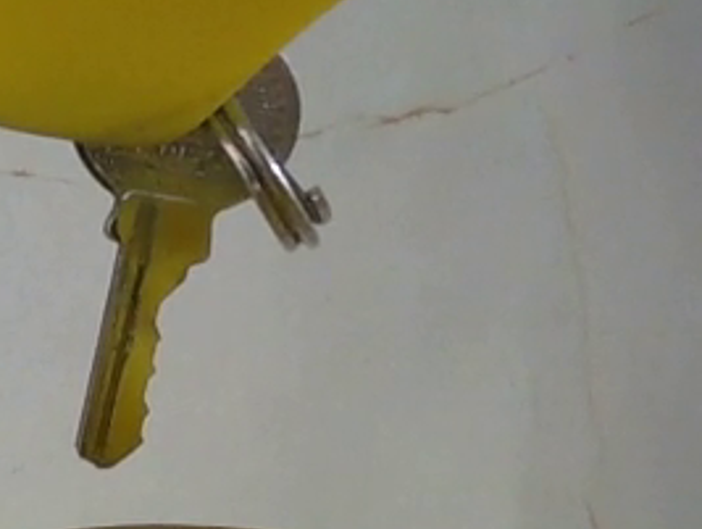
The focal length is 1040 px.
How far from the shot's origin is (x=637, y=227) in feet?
0.64

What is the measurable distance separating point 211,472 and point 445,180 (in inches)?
2.74

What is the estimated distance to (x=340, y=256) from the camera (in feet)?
0.64

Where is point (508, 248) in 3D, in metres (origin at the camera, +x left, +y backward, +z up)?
(-0.028, -0.196, 0.003)

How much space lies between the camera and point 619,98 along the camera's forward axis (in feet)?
0.65

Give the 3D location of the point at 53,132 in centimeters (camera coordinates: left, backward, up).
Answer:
(1.9, -6.4, 0.8)

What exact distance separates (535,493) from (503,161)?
2.36 inches

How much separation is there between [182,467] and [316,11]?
150mm

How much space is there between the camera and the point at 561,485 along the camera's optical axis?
7.58 inches

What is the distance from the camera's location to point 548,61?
7.80 inches

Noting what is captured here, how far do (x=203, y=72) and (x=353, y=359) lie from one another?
13.8cm

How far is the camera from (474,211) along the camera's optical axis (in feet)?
0.64

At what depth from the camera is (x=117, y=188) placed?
0.07 metres

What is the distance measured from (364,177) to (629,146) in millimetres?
47

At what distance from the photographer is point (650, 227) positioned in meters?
0.20

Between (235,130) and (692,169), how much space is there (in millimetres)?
145

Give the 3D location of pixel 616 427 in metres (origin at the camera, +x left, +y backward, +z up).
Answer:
(-0.046, -0.193, -0.029)

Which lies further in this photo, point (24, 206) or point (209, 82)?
point (24, 206)

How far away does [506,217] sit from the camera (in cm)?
19.6

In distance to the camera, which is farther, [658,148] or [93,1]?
[658,148]

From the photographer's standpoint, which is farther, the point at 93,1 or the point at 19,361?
the point at 19,361
